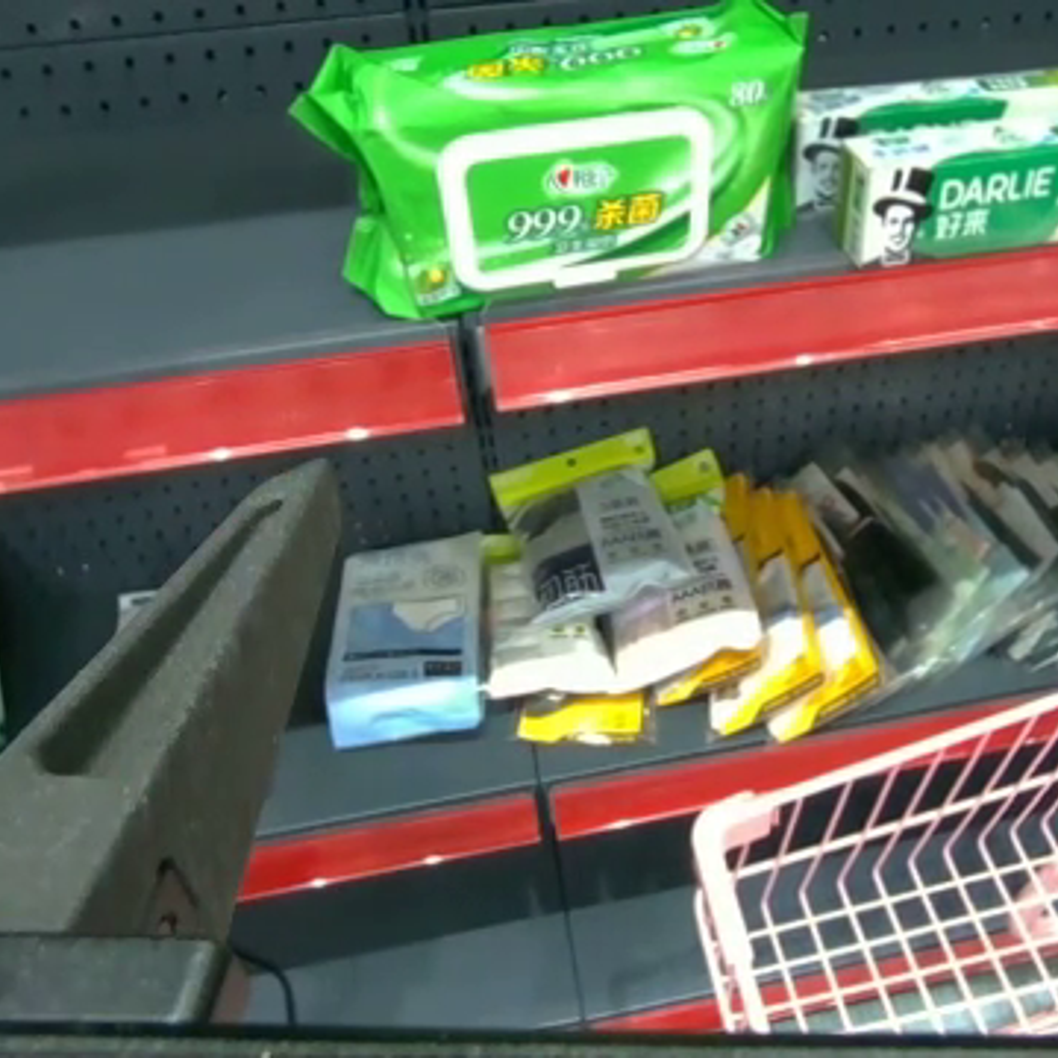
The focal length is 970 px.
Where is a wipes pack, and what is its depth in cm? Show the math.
Position in the image: (407, 662)
Edge pixels: (333, 640), (477, 640)
Size in pixels = 477 − 333 = 144 px
Actual size ≈ 11.9 cm
Depth = focal length × actual size / size in pixels = 970 × 11.9 / 144 = 80.2 cm
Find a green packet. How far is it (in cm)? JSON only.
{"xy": [562, 148], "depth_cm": 40.0}
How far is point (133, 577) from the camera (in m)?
0.93
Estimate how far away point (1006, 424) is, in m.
1.03
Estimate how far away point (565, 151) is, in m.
0.40
